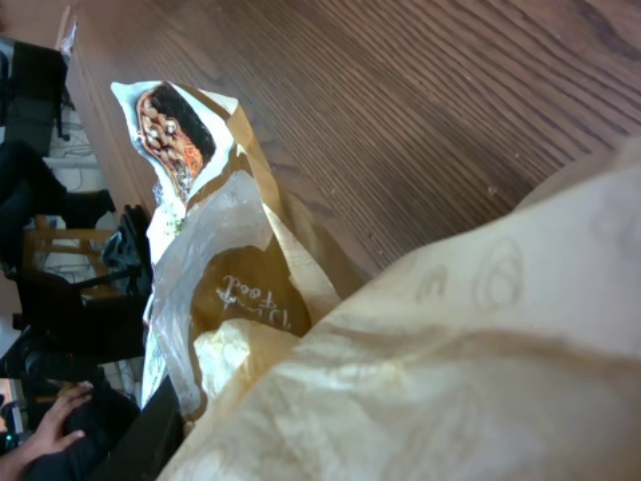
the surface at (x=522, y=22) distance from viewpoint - 20.7 centimeters
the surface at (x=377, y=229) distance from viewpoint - 26.7 centimeters
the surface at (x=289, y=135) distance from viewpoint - 32.1 centimeters
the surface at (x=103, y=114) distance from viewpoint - 61.9 centimeters
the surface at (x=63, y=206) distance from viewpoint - 213.4 centimeters
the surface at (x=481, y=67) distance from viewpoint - 22.0 centimeters
